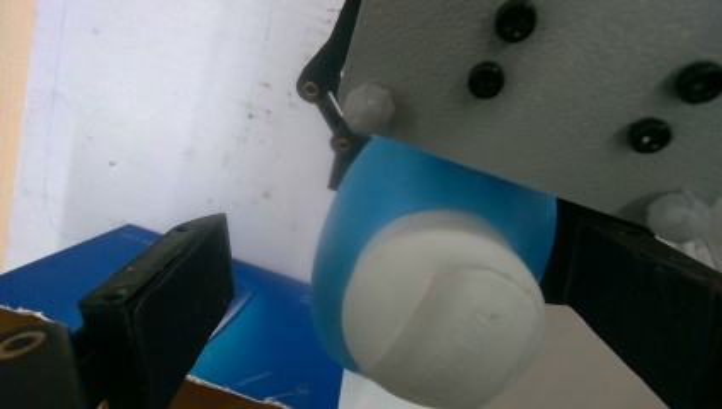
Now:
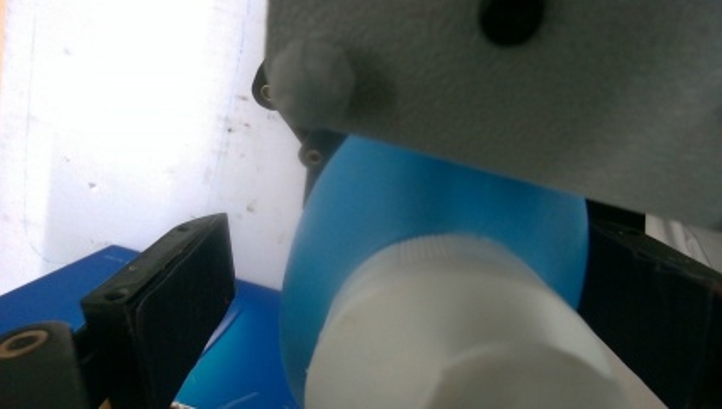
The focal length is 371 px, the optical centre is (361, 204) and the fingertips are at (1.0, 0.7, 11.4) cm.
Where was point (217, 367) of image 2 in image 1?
[231, 345]
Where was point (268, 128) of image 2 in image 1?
[289, 116]
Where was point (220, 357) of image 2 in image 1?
[234, 336]
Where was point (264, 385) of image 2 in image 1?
[277, 368]
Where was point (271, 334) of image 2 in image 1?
[284, 319]
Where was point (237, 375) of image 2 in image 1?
[251, 355]
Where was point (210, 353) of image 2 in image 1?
[222, 334]
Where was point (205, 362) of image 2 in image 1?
[218, 340]
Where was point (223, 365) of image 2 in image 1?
[238, 344]
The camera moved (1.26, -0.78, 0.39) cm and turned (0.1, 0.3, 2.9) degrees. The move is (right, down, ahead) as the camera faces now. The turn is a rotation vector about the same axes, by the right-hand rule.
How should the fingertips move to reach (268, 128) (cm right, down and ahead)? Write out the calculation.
Same point in image 1: (289, 116)
Lens distortion: small
Without the rotation = (289, 116) rotated by (-0.1, -0.3, -2.9) degrees = (283, 120)
Parallax in x = 283 - 268 = 15 px
Pixels from centre = 283 - 361 = -78 px
Depth = (focal length · move right - pixels from centre · move ahead) / parallax = (371 · 1.26 - (-78) · 0.39) / 15 = (467.46 - (-30.42)) / 15 = 497.88 / 15 = 33.2 cm
Right of the camera = (x - centre x) · depth / focal length = (268 - 361) · 33.2 / 371 = -8.3 cm
Down from the camera = (y - centre y) · depth / focal length = (128 - 204) · 33.2 / 371 = -6.8 cm
From the fingertips = (right, down, depth) - fingertips = (-8.3, -6.8, 33.2) - (1.0, 0.7, 11.4) = (-9.3, -7.5, 21.8) cm
Between the fingers? no
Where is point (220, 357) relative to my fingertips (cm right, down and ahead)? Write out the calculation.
Same point in image 1: (234, 336)
Lens distortion: small
Without the rotation = (234, 336) rotated by (-0.1, -0.3, -2.9) degrees = (239, 343)
Parallax in x = 239 - 220 = 19 px
Pixels from centre = 239 - 361 = -122 px
Depth = (focal length · move right - pixels from centre · move ahead) / parallax = (371 · 1.26 - (-122) · 0.39) / 19 = (467.46 - (-47.58)) / 19 = 515.04 / 19 = 27.1 cm
Right of the camera = (x - centre x) · depth / focal length = (220 - 361) · 27.1 / 371 = -10.3 cm
Down from the camera = (y - centre y) · depth / focal length = (357 - 204) · 27.1 / 371 = 11.2 cm
From the fingertips = (right, down, depth) - fingertips = (-10.3, 11.2, 27.1) - (1.0, 0.7, 11.4) = (-11.3, 10.5, 15.7) cm
Between the fingers? no
